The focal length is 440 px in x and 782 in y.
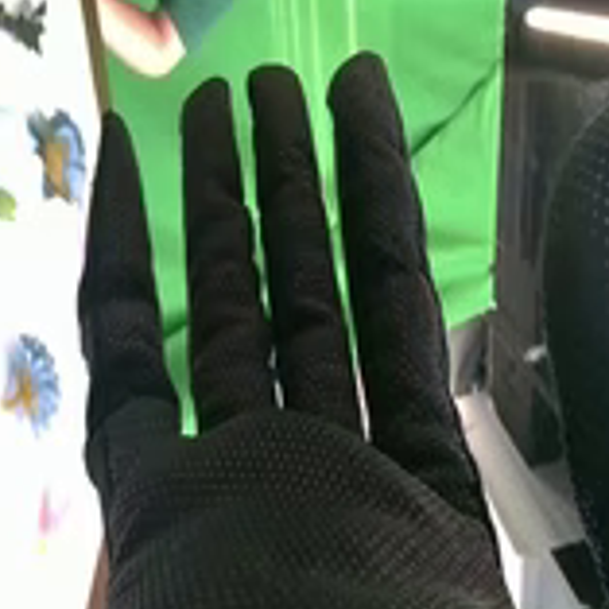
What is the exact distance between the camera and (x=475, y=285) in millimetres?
1593

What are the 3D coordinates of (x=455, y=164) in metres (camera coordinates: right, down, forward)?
(0.489, -0.258, 1.457)

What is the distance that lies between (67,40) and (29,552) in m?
0.245

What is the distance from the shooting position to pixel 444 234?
1.505 metres

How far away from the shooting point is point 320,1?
128.3 cm

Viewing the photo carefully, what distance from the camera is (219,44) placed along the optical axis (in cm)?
126.3

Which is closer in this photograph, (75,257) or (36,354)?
(36,354)

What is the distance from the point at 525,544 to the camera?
2.763 m

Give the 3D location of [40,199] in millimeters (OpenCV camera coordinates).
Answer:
(-185, -41, 290)

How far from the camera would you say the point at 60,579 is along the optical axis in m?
0.271

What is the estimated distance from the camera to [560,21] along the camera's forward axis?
1907 millimetres

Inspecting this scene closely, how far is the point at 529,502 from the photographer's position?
2.933m

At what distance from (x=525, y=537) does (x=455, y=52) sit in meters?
2.069

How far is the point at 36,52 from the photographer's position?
0.300 meters

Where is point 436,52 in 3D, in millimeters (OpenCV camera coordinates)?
(400, -435, 1349)

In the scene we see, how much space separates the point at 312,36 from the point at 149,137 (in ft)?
1.734

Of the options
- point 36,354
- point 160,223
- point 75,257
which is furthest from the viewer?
point 160,223

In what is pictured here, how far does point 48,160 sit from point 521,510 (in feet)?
10.275

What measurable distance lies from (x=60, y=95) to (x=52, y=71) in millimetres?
13

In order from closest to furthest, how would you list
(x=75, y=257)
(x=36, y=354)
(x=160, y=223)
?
(x=36, y=354) → (x=75, y=257) → (x=160, y=223)

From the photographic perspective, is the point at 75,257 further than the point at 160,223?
No

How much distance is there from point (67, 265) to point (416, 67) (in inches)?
47.92
